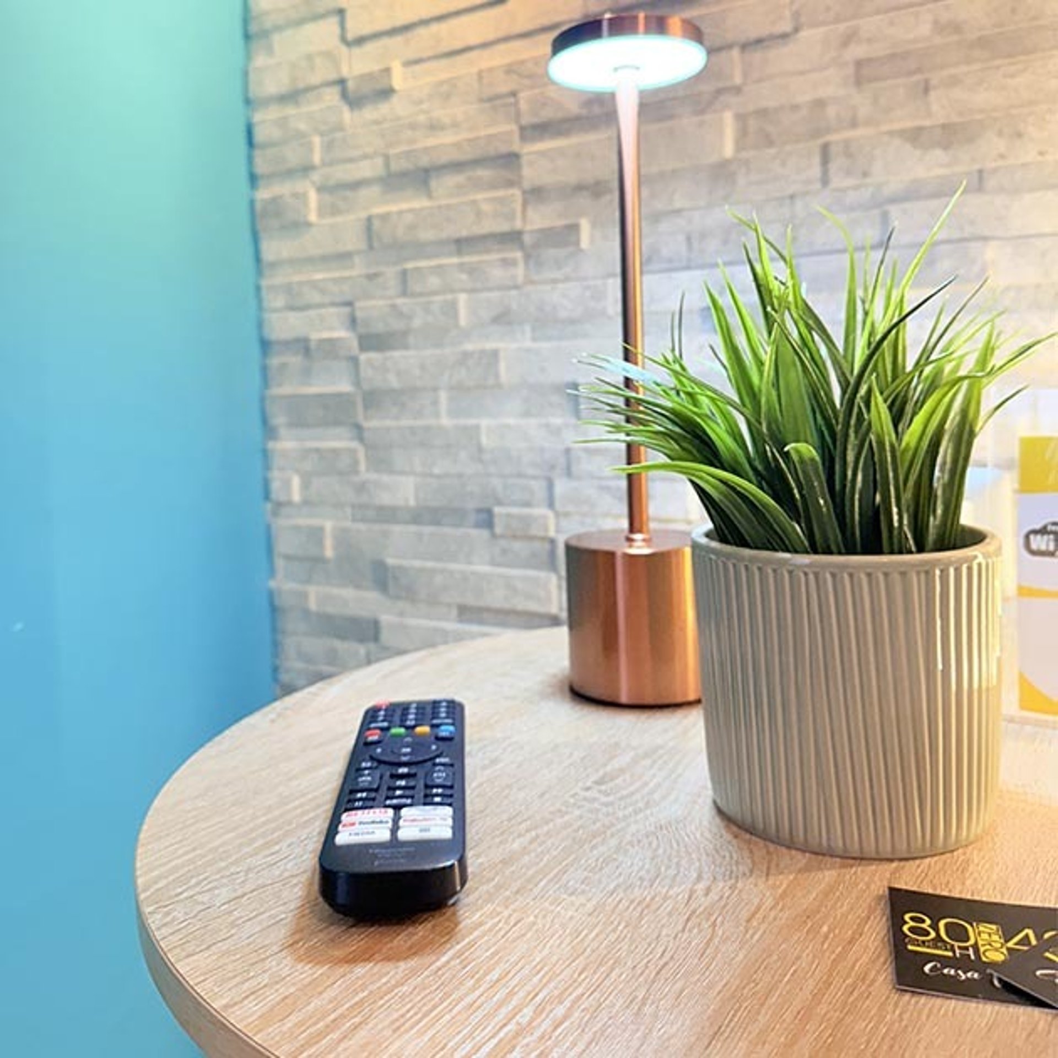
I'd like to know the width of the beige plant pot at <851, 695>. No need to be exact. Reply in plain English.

In reality, the beige plant pot at <851, 695> is 14 cm wide.

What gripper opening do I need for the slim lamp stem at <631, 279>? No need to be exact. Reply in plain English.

Measured across, the slim lamp stem at <631, 279> comes to 1 cm.

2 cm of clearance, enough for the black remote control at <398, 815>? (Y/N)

N

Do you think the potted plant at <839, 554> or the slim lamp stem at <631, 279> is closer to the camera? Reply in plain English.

In the depth comparison of the potted plant at <839, 554> and the slim lamp stem at <631, 279>, the closer one is the potted plant.

